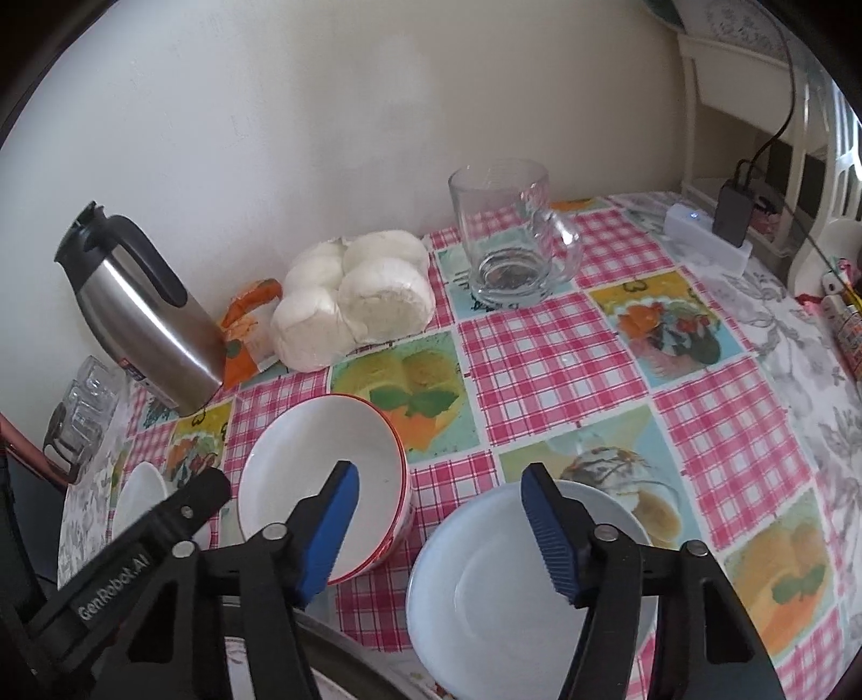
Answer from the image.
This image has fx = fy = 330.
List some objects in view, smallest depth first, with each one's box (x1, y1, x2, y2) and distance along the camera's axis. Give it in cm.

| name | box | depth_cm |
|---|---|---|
| white plate | [406, 481, 657, 700] | 13.6 |
| white bowl with red rim | [238, 394, 414, 584] | 20.4 |
| clear glass mug | [449, 158, 583, 309] | 24.9 |
| white bread bun | [337, 257, 435, 344] | 25.3 |
| white bread bun | [270, 286, 356, 372] | 26.1 |
| white bread bun | [343, 230, 429, 278] | 27.9 |
| orange plastic bag | [220, 278, 282, 389] | 31.6 |

